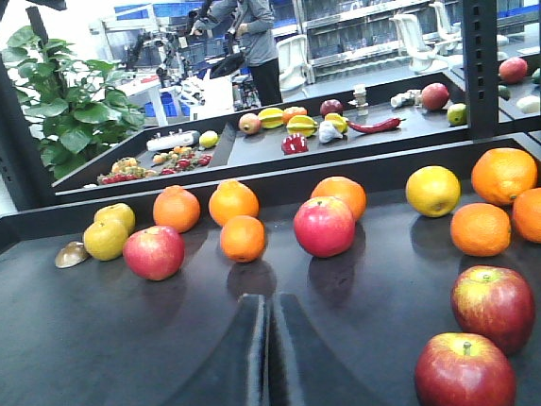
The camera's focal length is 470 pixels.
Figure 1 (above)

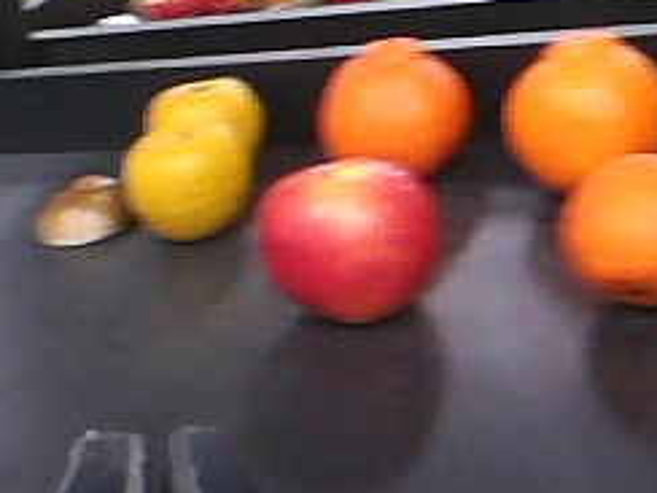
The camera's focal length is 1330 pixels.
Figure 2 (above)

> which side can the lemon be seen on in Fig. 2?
left
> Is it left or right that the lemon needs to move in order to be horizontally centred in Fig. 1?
left
